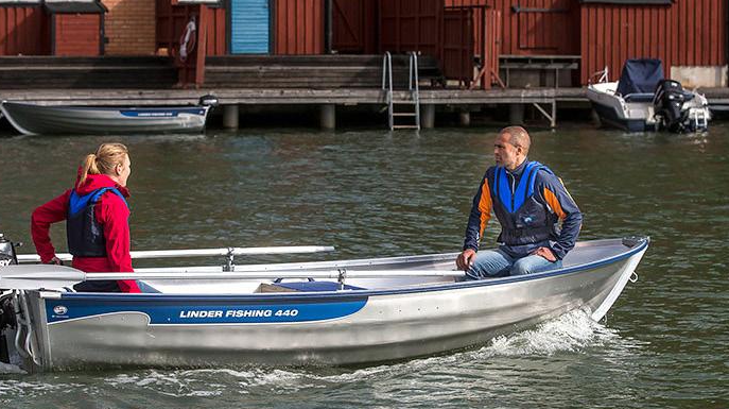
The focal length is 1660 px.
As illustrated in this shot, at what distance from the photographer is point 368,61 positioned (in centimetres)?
3443

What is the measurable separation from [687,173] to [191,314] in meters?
15.5

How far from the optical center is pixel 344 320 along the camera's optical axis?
1169cm

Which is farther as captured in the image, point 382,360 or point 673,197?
point 673,197

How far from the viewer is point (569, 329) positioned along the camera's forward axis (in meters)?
12.9

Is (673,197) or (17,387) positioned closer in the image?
(17,387)

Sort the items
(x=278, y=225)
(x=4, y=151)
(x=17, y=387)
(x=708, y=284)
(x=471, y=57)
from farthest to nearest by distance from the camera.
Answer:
(x=471, y=57)
(x=4, y=151)
(x=278, y=225)
(x=708, y=284)
(x=17, y=387)

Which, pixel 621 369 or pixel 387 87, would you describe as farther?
pixel 387 87

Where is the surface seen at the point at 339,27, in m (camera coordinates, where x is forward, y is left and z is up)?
(37.22, 0.57, 3.98)

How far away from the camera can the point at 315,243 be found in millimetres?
17652

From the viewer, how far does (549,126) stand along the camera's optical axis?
1364 inches

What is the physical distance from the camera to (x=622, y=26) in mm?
37716

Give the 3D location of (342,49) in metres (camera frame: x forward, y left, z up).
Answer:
(37.22, 0.50, 3.48)

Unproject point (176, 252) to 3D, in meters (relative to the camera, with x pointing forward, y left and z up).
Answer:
(12.01, 1.36, -0.35)

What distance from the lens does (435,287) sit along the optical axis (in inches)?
468

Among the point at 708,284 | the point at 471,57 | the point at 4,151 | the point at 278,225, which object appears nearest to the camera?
the point at 708,284

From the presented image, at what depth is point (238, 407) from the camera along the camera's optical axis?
1088cm

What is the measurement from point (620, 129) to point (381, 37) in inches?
236

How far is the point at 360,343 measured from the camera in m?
11.9

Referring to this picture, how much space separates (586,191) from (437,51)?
12538mm

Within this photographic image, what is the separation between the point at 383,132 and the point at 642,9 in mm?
8399

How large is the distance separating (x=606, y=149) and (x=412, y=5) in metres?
7.63

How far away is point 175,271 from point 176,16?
71.5 feet
